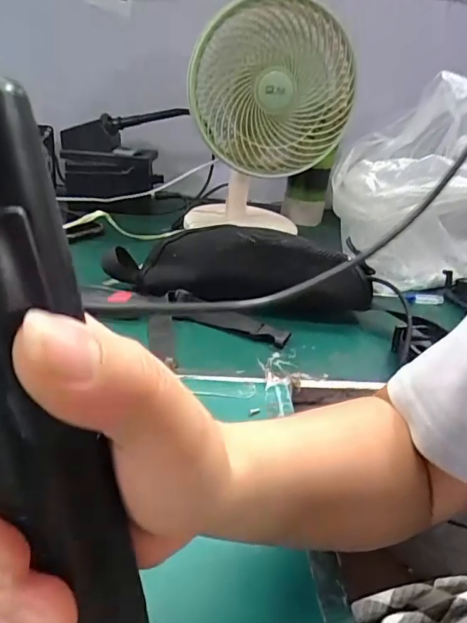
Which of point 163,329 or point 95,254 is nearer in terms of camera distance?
point 163,329

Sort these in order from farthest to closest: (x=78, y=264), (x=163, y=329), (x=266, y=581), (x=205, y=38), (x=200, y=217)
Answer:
(x=200, y=217)
(x=78, y=264)
(x=205, y=38)
(x=163, y=329)
(x=266, y=581)

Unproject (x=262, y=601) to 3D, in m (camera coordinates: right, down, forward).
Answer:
(0.016, 0.163, 0.275)

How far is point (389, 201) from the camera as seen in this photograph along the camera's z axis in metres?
0.697

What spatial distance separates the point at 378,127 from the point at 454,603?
2.071 feet

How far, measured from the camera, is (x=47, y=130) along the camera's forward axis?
85.2cm

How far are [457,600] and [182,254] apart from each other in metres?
0.434

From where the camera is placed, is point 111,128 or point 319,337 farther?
point 111,128

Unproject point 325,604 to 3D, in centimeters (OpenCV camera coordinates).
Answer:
(5.3, 16.7, 28.0)

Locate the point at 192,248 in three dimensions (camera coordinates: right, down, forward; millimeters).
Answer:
(-49, -75, 577)

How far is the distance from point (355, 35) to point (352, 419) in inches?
21.94

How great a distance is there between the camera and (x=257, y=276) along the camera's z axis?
583 millimetres

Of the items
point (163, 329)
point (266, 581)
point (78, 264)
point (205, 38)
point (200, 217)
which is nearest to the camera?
point (266, 581)

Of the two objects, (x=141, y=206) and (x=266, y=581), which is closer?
(x=266, y=581)

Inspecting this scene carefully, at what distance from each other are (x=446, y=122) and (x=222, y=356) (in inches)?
20.67

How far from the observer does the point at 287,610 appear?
0.902ft

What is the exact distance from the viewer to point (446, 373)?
282 millimetres

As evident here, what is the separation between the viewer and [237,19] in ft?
2.016

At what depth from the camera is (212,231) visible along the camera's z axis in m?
0.585

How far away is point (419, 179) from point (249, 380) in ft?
1.315

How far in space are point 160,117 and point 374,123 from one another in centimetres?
34.7

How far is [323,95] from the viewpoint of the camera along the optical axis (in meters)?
0.661

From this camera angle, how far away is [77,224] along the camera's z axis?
0.721m
